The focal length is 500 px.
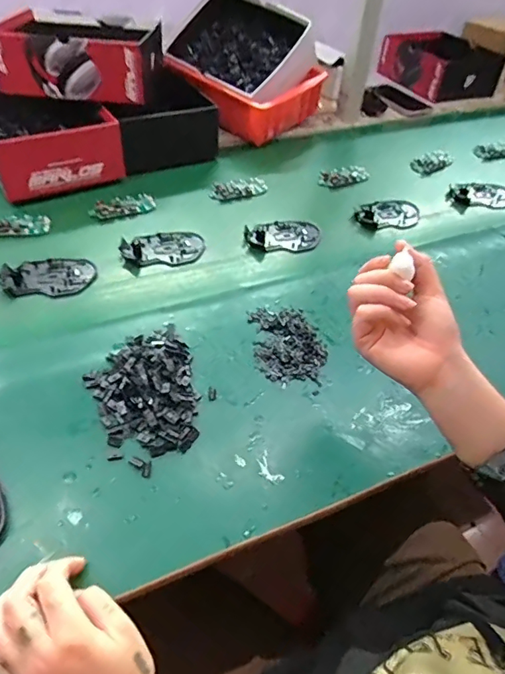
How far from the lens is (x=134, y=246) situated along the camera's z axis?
69.9 cm

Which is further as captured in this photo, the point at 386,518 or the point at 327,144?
the point at 327,144

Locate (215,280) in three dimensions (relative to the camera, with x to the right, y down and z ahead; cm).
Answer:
(-5.0, -7.8, 67.8)

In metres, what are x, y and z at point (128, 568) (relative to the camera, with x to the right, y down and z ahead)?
(-0.104, 0.194, 0.416)

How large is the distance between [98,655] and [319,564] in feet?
1.02

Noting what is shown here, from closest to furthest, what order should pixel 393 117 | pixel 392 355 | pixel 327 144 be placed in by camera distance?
1. pixel 392 355
2. pixel 327 144
3. pixel 393 117

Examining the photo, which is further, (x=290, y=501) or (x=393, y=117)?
(x=393, y=117)

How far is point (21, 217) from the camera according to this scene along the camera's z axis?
722 millimetres

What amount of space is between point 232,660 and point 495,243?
0.69 meters

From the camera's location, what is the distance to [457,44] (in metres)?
1.26

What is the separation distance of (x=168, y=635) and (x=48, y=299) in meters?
0.44

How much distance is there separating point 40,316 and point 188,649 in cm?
43.8

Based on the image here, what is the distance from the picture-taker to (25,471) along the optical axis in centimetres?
45.2

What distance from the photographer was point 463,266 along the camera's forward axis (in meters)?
0.73

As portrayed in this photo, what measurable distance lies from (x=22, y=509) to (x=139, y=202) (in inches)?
19.66

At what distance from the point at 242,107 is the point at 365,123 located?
361mm

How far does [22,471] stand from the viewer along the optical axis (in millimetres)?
452

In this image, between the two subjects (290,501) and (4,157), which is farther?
(4,157)

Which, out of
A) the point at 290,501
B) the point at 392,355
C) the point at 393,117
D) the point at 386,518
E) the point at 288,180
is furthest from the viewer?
the point at 393,117

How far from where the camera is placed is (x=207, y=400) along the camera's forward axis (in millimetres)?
525

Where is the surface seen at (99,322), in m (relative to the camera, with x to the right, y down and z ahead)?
(-0.189, -0.018, 0.612)

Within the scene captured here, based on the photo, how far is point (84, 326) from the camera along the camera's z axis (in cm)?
60.7

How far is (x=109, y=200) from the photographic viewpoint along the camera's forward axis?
770mm
